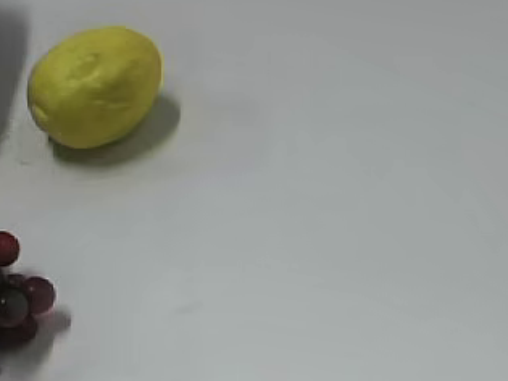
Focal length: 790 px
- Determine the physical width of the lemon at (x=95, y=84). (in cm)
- The breadth of the lemon at (x=95, y=84) is about 7.9 cm.
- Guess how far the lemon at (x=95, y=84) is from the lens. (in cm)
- Along the camera's viewing axis, the lemon at (x=95, y=84) is 43.0 cm out.
